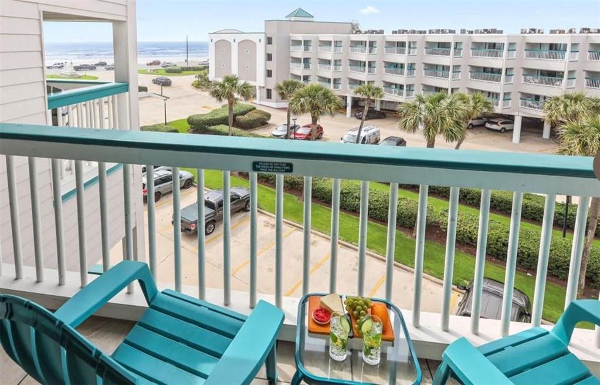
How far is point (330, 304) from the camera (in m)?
1.176
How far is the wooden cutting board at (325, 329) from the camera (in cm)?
111.7
